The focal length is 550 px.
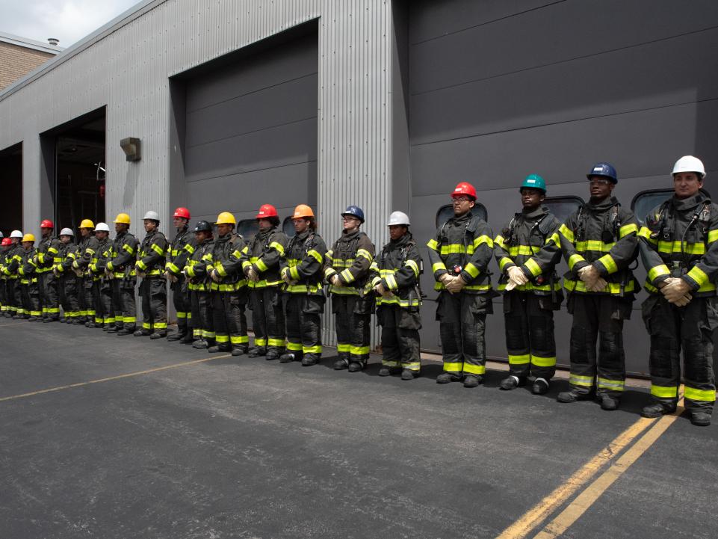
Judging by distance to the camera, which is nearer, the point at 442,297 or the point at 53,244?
the point at 442,297

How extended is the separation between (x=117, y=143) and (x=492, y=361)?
1154cm

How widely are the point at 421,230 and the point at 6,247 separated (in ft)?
41.4

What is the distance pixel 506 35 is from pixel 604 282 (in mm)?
4256

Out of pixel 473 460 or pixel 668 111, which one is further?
pixel 668 111

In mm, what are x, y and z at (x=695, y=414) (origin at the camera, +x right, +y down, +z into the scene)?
(2858, 1233, 4761)

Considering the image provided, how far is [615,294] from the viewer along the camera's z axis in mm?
5232

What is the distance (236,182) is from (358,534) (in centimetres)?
973

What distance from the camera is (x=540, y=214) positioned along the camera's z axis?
235 inches

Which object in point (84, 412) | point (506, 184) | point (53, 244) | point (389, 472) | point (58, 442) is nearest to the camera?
point (389, 472)

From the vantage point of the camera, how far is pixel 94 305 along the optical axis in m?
12.0

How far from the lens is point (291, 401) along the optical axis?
5666 millimetres

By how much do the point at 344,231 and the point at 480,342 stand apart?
2.39 meters

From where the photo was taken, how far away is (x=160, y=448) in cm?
428

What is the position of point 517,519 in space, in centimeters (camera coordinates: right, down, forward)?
(87, 138, 307)

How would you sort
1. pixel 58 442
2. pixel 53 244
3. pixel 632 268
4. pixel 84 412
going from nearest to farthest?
pixel 58 442, pixel 84 412, pixel 632 268, pixel 53 244

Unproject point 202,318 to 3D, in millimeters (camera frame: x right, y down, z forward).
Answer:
(-2612, 821, 9142)

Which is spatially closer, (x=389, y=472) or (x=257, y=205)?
(x=389, y=472)

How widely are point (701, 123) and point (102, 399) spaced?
7.23 m

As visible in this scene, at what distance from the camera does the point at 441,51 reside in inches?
335

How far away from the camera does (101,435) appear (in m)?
4.63

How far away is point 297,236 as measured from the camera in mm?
7932

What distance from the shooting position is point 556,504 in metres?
3.24
